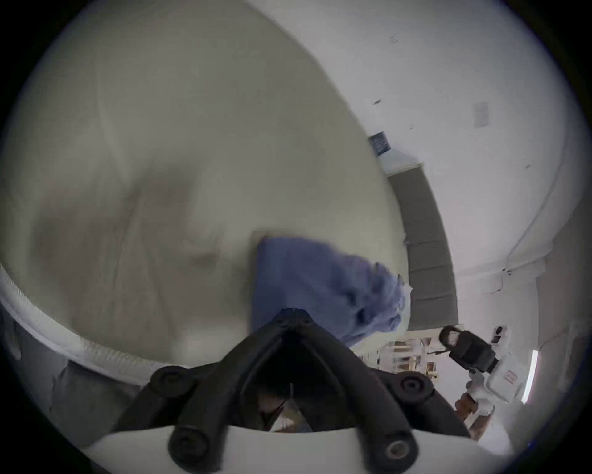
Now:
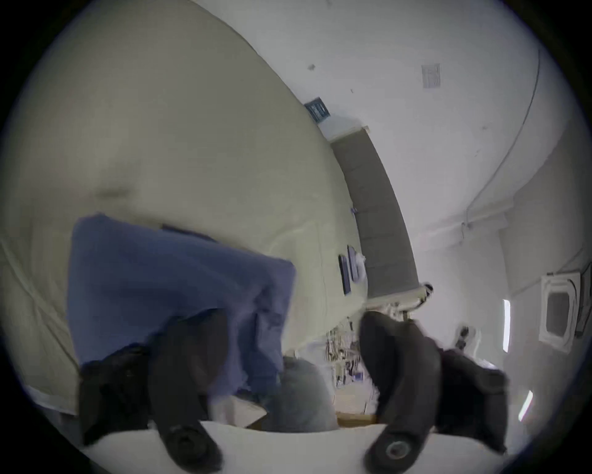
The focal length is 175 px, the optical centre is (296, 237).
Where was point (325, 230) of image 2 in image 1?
[383, 251]
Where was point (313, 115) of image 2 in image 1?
[376, 149]
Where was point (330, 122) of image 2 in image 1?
[390, 156]
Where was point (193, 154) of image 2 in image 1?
[304, 155]
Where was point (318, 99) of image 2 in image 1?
[382, 133]
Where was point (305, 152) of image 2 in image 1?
[371, 180]
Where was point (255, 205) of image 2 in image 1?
[341, 210]
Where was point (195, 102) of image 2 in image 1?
[301, 116]
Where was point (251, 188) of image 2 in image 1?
[339, 196]
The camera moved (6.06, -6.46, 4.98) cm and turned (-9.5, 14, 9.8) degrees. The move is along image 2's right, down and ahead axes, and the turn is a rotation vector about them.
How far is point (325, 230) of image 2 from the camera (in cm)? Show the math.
In image 1: (383, 251)
Lens distortion: too large to triangulate
Estimated depth ~ 56.7 cm
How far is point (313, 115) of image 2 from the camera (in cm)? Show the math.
In image 1: (376, 149)
Lens distortion: too large to triangulate
Estimated depth ~ 103.0 cm
